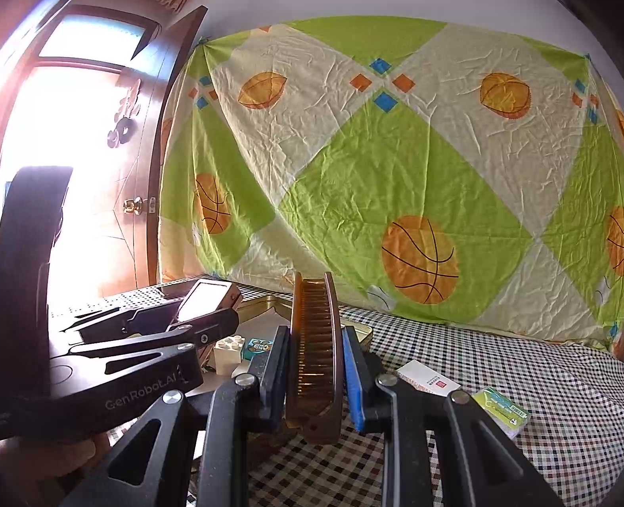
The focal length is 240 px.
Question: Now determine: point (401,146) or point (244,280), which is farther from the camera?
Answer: Point (244,280).

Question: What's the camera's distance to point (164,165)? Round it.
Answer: 24 in.

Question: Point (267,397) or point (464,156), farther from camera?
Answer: Point (464,156).

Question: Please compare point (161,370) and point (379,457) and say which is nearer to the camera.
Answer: Point (161,370).

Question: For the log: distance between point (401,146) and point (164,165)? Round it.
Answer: 26 in.

